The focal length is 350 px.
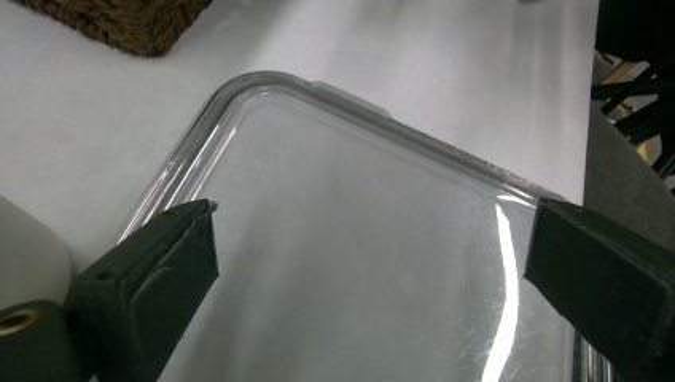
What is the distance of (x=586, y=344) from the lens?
155mm

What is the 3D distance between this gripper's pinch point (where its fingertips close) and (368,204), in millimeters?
42

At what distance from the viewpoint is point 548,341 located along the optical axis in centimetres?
15.3

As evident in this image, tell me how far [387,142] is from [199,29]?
0.353 feet

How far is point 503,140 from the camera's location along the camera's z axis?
0.630 feet

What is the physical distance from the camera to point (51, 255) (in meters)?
0.104

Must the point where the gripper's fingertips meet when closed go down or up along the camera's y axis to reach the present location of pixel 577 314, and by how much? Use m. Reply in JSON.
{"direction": "down", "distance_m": 0.019}

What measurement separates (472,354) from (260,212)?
0.105 meters

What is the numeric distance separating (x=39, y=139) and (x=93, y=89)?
0.028 metres

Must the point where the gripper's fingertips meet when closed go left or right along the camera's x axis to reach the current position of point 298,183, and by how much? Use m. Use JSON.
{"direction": "left", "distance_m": 0.027}

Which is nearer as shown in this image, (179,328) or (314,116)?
(179,328)

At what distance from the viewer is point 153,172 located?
0.138m

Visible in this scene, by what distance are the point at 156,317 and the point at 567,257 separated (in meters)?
0.082

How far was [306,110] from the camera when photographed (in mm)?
165

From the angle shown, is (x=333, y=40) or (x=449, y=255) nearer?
(x=449, y=255)

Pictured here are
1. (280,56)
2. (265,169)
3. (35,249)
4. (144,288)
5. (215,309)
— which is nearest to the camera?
(144,288)

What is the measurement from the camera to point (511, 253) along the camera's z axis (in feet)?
0.543

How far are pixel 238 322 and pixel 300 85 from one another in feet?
0.362

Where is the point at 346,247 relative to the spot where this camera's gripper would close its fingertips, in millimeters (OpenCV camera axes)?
(-6, 16, 32)

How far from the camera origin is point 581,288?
7.0cm

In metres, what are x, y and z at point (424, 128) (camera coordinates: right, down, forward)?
(0.045, -0.033, 0.181)

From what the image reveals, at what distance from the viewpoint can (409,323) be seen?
14.0cm

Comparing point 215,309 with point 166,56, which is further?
point 166,56

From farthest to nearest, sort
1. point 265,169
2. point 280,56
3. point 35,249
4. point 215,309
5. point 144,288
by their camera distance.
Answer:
point 280,56 > point 265,169 > point 215,309 > point 35,249 > point 144,288

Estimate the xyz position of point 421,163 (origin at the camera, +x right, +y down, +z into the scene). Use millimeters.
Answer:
(41, -14, 171)

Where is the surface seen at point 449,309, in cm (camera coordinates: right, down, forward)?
(4.8, 5.0, 14.7)

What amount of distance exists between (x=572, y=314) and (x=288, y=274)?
0.305ft
